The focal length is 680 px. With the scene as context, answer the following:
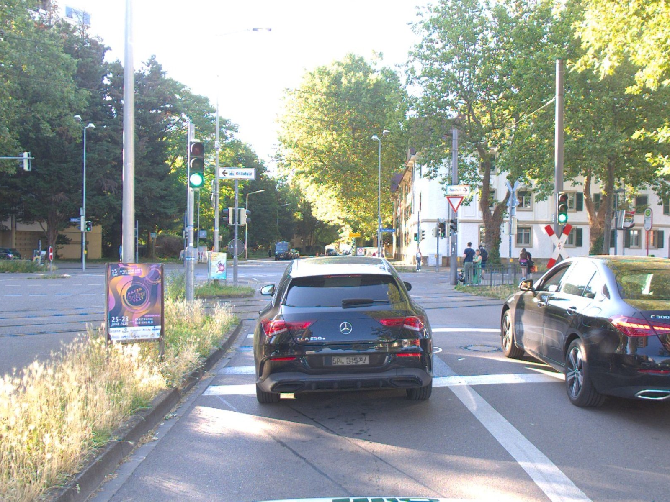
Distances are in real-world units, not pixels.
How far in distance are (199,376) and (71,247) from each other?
218 ft

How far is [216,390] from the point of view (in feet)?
24.8

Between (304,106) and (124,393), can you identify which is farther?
(304,106)

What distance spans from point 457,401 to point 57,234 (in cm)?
5679

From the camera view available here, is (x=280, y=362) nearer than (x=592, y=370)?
Yes

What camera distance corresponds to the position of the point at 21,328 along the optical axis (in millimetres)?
13223

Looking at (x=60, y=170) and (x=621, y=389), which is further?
(x=60, y=170)

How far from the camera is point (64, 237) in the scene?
62575mm

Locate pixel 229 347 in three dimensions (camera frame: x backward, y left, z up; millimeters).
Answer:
(-10914, 1693, -1469)

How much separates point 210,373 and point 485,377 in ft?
11.3

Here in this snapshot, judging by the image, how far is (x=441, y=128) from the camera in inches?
1751

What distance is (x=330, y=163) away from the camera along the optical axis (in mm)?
62288

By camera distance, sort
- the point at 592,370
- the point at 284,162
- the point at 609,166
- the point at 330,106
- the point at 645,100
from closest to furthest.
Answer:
the point at 592,370, the point at 645,100, the point at 609,166, the point at 330,106, the point at 284,162

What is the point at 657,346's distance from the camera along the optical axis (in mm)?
5597

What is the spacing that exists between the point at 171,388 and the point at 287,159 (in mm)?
60845

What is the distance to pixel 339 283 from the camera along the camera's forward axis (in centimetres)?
619

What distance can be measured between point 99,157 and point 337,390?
5261 centimetres

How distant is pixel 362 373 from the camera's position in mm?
5889

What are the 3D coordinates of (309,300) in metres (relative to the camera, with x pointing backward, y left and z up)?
(-6.09, 0.23, -0.42)

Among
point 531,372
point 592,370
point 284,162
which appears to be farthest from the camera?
point 284,162

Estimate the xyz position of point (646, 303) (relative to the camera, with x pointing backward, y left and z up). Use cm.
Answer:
(-588, -274, -44)

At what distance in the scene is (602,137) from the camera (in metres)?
31.5

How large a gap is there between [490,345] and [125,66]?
21.1 feet
